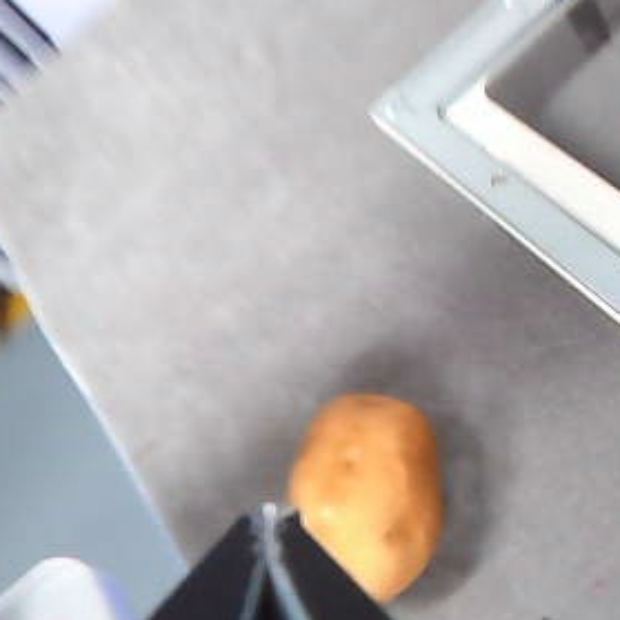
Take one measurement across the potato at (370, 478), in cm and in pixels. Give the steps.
Physical size ≈ 7.2 cm
Edge pixels: (313, 421), (437, 545)
Size in the image = √((437 − 313)² + (545 − 421)²) = 175 px
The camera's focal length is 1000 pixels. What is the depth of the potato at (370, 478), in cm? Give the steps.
Distance from the camera = focal length × physical size ÷ size in the image = 1000 × 7.2 ÷ 175 = 41.1 cm
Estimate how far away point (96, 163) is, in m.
0.648
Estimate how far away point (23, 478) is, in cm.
174.2
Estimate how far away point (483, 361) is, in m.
0.457
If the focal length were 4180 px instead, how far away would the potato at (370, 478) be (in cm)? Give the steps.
Distance from the camera = focal length × physical size ÷ size in the image = 4180 × 7.2 ÷ 175 = 172.0 cm
